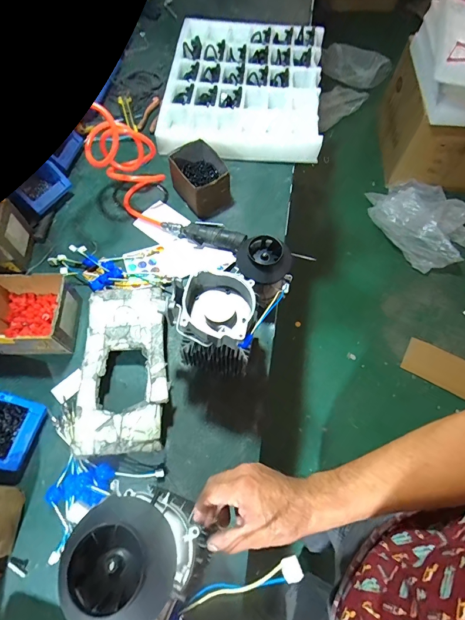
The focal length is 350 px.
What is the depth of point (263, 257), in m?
0.661
